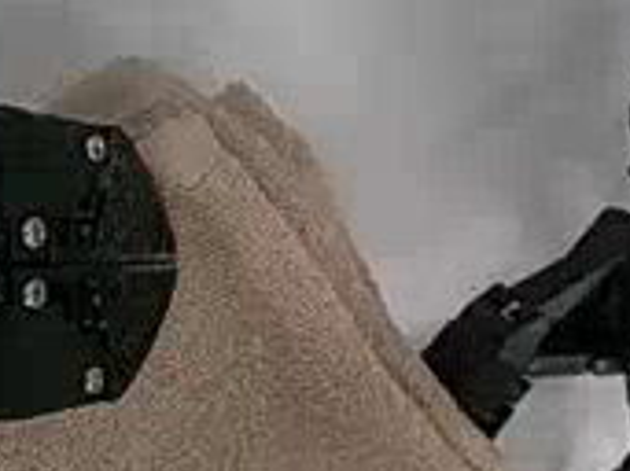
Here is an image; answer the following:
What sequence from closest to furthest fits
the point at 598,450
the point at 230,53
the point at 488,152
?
the point at 230,53
the point at 488,152
the point at 598,450

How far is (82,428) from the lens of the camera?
0.224m

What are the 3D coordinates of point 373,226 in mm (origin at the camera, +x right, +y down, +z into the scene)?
(23, -3, 297)

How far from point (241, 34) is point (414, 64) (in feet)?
0.226

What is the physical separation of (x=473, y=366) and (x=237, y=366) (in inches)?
3.23

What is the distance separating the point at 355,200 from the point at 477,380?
3.11 inches

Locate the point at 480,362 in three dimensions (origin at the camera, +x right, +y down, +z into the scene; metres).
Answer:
(0.056, 0.043, 0.265)

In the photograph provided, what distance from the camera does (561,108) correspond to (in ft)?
1.110

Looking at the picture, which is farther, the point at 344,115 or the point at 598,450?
the point at 598,450

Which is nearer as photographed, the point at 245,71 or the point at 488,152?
the point at 245,71

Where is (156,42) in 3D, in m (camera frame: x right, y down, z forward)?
(-0.047, -0.059, 0.258)

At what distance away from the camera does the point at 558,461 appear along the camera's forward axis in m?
0.347

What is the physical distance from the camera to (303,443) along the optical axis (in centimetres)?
24.3

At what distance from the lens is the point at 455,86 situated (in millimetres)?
312

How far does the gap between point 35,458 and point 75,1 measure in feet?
0.422

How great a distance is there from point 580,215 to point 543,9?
0.091 m

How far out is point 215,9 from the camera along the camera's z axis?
0.266 m

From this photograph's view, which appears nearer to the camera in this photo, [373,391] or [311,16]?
[373,391]

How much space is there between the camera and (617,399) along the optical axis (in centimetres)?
36.4

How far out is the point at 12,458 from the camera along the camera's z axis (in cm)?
21.8

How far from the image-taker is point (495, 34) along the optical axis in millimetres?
320

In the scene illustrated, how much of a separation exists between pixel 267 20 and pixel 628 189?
19.1 cm

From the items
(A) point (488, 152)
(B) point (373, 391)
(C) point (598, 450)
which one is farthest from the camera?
(C) point (598, 450)
